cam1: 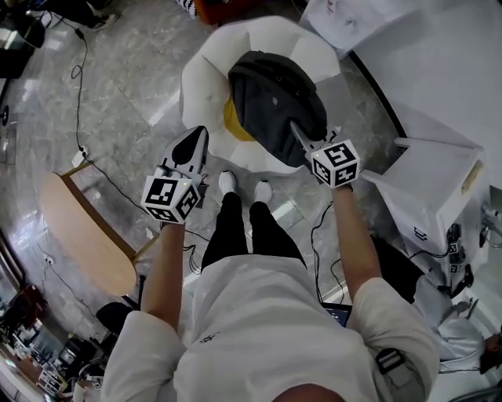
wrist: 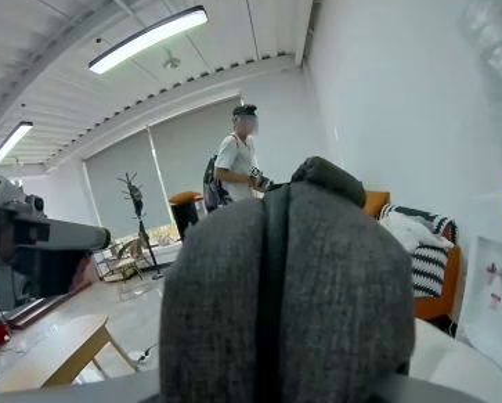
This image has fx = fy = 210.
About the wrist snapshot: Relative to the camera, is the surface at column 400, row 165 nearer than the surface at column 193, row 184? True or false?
True
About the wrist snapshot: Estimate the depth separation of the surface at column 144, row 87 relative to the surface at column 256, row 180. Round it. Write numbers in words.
One hundred nineteen centimetres
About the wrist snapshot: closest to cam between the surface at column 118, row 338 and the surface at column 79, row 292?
The surface at column 118, row 338
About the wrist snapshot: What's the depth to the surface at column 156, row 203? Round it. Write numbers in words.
Three hundred fifty-three centimetres
